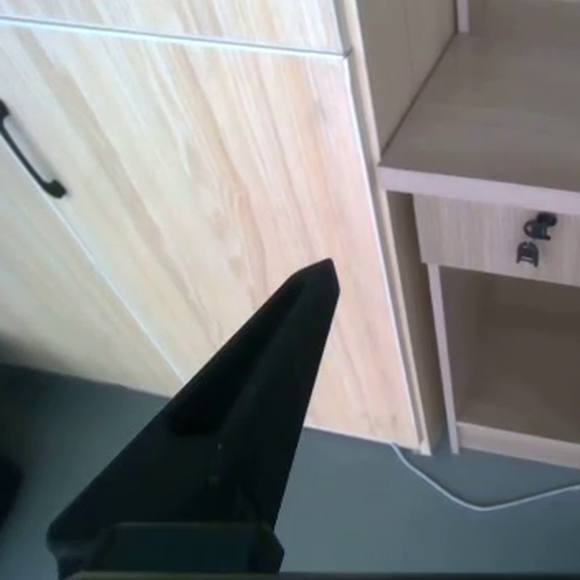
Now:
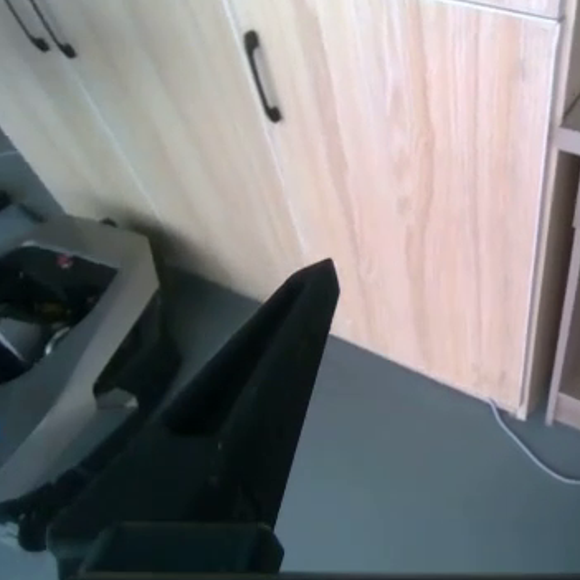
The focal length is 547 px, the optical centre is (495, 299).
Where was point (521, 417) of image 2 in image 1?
[425, 452]
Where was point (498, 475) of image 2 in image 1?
[410, 519]
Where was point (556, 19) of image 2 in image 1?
[341, 53]
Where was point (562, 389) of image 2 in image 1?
[459, 418]
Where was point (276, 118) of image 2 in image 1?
[60, 192]
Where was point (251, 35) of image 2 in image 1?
out of view
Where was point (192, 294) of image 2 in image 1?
[28, 393]
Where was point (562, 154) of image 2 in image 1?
[390, 193]
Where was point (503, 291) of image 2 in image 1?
[369, 337]
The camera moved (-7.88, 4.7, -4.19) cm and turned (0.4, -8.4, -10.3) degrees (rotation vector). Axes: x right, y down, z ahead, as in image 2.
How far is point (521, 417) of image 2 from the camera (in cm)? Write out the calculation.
Same point in image 1: (425, 452)
Lens distortion: small
With the camera's turn undone = (425, 452) rotated by (-0.4, 8.4, 10.3) degrees = (479, 447)
Disparity in x = 479 - 521 = -42 px
Pixels from centre = 479 - 495 = -16 px
Depth = (focal length * move right - pixels from centre * move ahead) / disparity = (547 * (-7.88) - (-16) * (-4.19)) / (-42) = (-4310.36 - 67.04) / (-42) = -4377.4 / (-42) = 104.2 cm
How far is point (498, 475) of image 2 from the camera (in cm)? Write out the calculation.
Same point in image 1: (410, 519)
Lens distortion: small
With the camera's turn undone = (410, 519) rotated by (-0.4, 8.4, 10.3) degrees = (453, 508)
Disparity in x = 453 - 498 = -45 px
Pixels from centre = 453 - 495 = -42 px
Depth = (focal length * move right - pixels from centre * move ahead) / disparity = (547 * (-7.88) - (-42) * (-4.19)) / (-45) = (-4310.36 - 175.98) / (-45) = -4486.34 / (-45) = 99.7 cm
